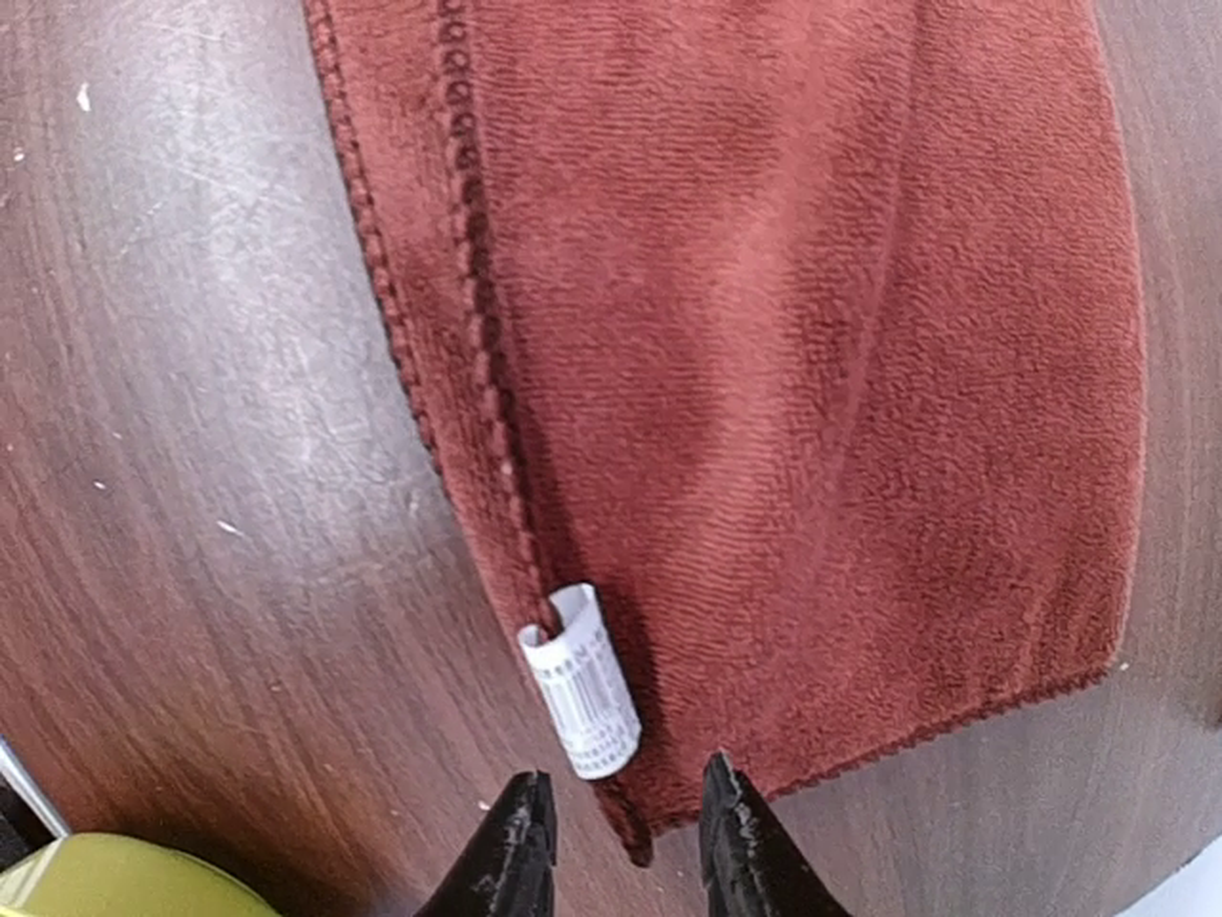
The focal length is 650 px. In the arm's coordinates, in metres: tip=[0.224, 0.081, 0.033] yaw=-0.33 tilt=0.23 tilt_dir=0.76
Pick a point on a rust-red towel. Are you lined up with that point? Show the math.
Rust-red towel: pixel (757, 287)
Going straight down, the gripper lands at: (623, 757)
Error right in the picture ≈ 0.024 m
Error up in the picture ≈ 0.078 m
Picture right, in the arm's axes = (cos(yaw), sin(yaw)) = (cos(-0.33), sin(-0.33)) = (0.946, -0.324)
Picture up, in the arm's axes = (-sin(yaw), cos(yaw)) = (0.324, 0.946)
Move = error right · picture right + error up · picture up = 0.024 · (0.946, -0.324) + 0.078 · (0.324, 0.946) = (0.048, 0.066) m
Target = tip + move = (0.224, 0.081) + (0.048, 0.066) = (0.272, 0.147) m
Distance to move = √(0.048² + 0.066²) = 0.082 m
Lined up (within 0.02 m)? 0.082 ≥ 0.02, so no
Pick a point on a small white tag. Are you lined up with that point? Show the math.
Small white tag: pixel (575, 667)
Going straight down, the gripper lands at: (623, 757)
Error right in the picture ≈ -0.007 m
Error up in the picture ≈ 0.019 m
Picture right, in the arm's axes = (cos(yaw), sin(yaw)) = (cos(-0.33), sin(-0.33)) = (0.946, -0.324)
Picture up, in the arm's axes = (-sin(yaw), cos(yaw)) = (0.324, 0.946)
Move = error right · picture right + error up · picture up = -0.007 · (0.946, -0.324) + 0.019 · (0.324, 0.946) = (0.000, 0.020) m
Target = tip + move = (0.224, 0.081) + (0.000, 0.020) = (0.224, 0.101) m
Distance to move = √(0.000² + 0.020²) = 0.02000 m
Lined up (within 0.02 m)? 0.02000 ≥ 0.02, so no
